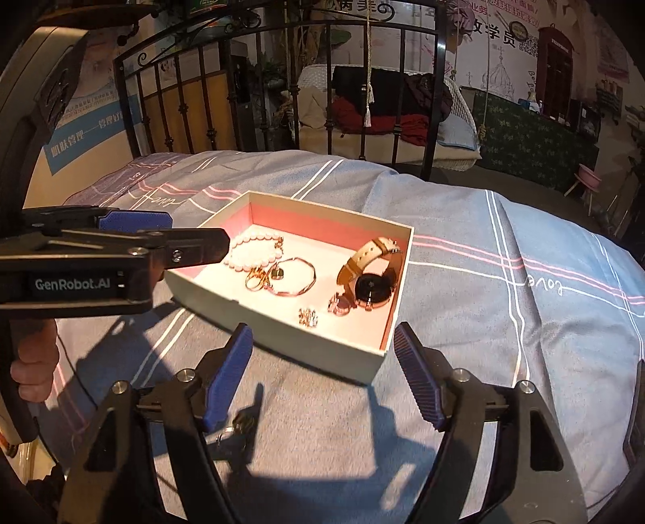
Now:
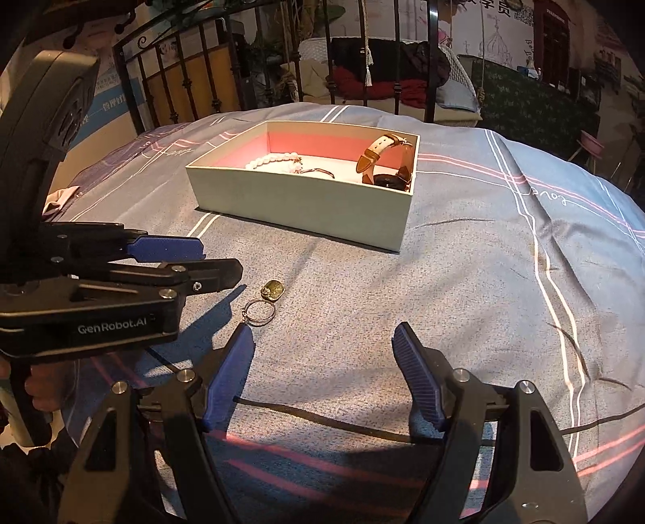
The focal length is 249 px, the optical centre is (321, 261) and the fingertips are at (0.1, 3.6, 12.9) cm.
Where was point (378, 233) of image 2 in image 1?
[350, 370]
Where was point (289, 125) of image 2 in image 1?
[272, 200]
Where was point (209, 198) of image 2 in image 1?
[184, 297]
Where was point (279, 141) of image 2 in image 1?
[262, 214]
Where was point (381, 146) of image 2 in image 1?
[367, 258]
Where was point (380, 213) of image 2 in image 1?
[353, 360]
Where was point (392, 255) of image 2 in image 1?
[362, 390]
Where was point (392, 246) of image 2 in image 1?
[364, 380]
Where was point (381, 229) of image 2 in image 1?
[354, 369]
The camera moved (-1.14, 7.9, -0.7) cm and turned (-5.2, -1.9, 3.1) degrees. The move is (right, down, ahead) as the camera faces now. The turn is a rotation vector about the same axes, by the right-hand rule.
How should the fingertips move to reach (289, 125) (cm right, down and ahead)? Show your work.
Same point in image 1: (272, 200)
Lens distortion: too large to triangulate
Depth by eye ≈ 28.0 cm
Right of the camera ≈ -4.0 cm
Down from the camera ≈ -17.1 cm
Offset = (right, down, depth) - fingertips = (-4.0, -17.1, 28.0) - (0.1, 3.6, 12.9) = (-4.1, -20.7, 15.1) cm
Would closing now pinch that exact spot? no
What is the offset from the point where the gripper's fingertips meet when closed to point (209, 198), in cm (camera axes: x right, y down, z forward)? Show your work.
Same point in image 1: (184, 297)
Lens distortion: too large to triangulate
Depth by eye ≈ 21.0 cm
Right of the camera ≈ -10.4 cm
Down from the camera ≈ -5.9 cm
Offset = (right, down, depth) - fingertips = (-10.4, -5.9, 21.0) - (0.1, 3.6, 12.9) = (-10.5, -9.5, 8.1) cm
Would closing now pinch that exact spot? no
